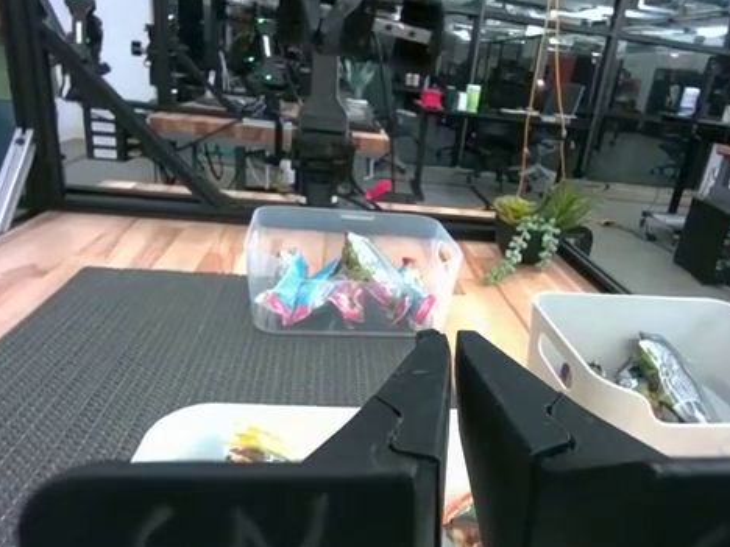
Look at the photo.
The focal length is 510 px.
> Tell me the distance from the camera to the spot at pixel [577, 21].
about 12.4 feet
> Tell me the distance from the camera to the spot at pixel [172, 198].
about 2.5 feet
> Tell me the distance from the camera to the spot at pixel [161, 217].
about 2.4 feet
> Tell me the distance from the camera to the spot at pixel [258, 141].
about 5.5 feet
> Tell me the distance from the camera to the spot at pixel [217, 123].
about 5.5 feet
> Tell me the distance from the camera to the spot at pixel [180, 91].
about 6.5 feet
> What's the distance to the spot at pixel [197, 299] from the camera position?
about 1.7 feet
